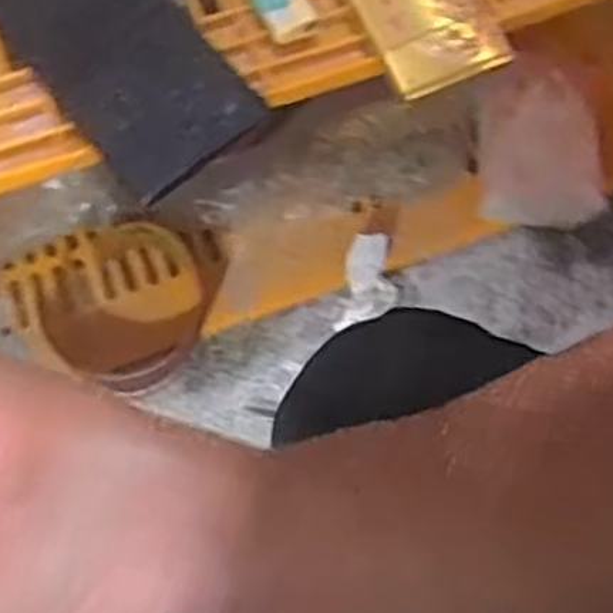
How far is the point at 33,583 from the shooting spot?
20.0 cm

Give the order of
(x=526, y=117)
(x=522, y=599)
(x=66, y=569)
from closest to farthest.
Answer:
(x=66, y=569) < (x=522, y=599) < (x=526, y=117)

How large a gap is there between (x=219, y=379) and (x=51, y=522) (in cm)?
67.2

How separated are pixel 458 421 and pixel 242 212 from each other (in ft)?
1.943

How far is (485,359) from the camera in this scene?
0.455 m

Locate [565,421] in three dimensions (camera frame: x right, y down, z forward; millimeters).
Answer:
(77, 33, 306)

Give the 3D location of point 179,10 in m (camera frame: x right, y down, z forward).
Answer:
(-0.060, -0.140, 0.442)

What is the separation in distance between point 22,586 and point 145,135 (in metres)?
0.259

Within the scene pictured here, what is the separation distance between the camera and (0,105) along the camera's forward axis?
0.435 m

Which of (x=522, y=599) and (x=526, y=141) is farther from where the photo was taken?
(x=526, y=141)

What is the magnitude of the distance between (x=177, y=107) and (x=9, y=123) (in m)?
0.082

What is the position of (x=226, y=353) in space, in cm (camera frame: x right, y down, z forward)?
(-7.2, 4.0, 88.0)

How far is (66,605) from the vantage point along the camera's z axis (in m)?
0.203

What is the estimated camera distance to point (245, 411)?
86.6cm

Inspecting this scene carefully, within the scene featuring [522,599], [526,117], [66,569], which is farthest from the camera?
[526,117]

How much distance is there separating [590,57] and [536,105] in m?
0.061

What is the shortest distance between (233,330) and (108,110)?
47.1cm

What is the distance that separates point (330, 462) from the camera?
0.262 metres

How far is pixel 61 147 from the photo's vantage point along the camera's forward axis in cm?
43.4

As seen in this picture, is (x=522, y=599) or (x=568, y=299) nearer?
(x=522, y=599)

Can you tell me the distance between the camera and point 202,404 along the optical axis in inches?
34.09

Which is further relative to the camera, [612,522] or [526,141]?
[526,141]

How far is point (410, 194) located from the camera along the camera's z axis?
920 mm
